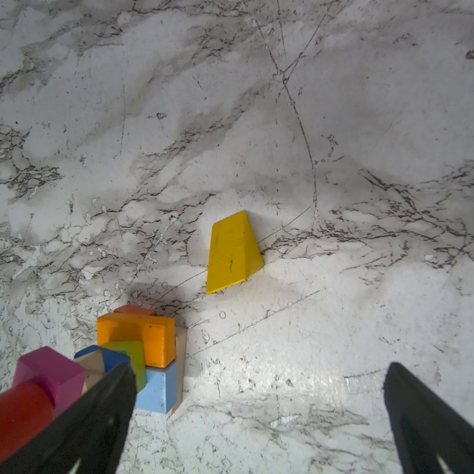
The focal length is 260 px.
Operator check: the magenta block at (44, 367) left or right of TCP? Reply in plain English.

Left, that's it.

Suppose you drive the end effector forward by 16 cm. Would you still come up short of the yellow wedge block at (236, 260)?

no

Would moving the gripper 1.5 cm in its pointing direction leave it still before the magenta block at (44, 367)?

yes

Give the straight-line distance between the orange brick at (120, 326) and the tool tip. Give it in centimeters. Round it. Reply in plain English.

Around 14 cm, I'd say.

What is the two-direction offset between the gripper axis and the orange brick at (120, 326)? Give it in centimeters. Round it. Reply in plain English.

The in-plane displacement from the gripper axis to the orange brick at (120, 326) amounts to 10 cm left and 6 cm down.

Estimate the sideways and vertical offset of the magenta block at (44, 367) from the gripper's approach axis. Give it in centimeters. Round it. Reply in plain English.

Move the gripper 11 cm left and 3 cm down.

